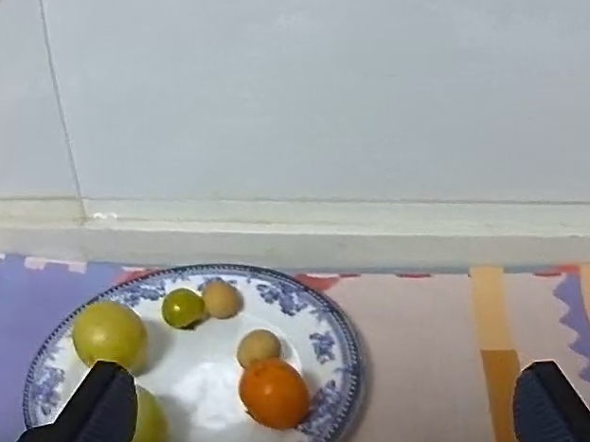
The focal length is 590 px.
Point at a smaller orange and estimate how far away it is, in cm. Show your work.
Pixel: (271, 389)
Opposite edges: (255, 360), (293, 427)
Apparent span = √((293 − 255)² + (427 − 360)²) = 77 px
True span ≈ 4.3 cm
Depth = focal length × true span ÷ apparent span = 590 × 4.3 ÷ 77 = 32.9 cm
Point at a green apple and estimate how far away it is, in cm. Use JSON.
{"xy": [151, 440], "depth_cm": 28.3}
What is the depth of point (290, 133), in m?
0.41
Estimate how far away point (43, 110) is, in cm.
41.4
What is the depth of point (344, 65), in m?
0.38
